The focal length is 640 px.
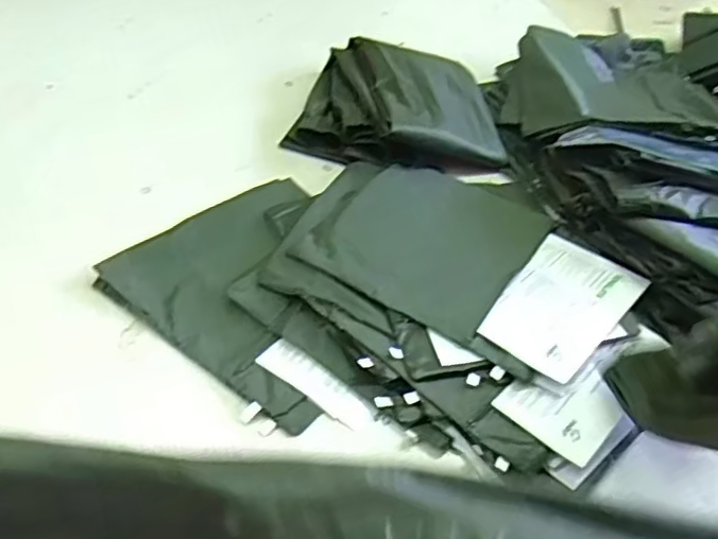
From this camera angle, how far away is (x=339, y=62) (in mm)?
1036

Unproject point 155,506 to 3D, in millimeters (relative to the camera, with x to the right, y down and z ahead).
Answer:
(-49, 57, 155)

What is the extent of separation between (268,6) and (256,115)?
1.290 ft

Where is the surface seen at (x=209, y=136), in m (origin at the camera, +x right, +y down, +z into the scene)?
(-0.216, -0.193, 0.930)

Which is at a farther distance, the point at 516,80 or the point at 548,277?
the point at 516,80

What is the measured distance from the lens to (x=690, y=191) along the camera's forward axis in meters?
0.77

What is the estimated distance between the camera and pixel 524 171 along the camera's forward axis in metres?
0.93

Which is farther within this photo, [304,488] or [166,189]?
[166,189]

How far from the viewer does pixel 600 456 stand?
600mm

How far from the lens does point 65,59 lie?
1.05m

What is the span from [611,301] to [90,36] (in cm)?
94.2

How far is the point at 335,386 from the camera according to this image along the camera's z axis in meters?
0.65

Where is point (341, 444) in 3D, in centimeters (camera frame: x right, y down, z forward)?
(-1.7, 16.5, 60.5)

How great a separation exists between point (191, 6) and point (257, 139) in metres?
0.46

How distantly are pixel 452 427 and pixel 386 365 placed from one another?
8.7 centimetres

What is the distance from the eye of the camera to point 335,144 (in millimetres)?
903

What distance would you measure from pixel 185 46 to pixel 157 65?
89 mm

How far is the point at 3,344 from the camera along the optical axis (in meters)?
0.67

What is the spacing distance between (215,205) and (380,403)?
13.89 inches

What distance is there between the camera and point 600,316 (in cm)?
70.0

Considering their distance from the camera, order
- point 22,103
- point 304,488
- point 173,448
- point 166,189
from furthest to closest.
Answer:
1. point 22,103
2. point 166,189
3. point 173,448
4. point 304,488

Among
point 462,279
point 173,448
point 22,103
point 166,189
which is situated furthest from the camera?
point 22,103
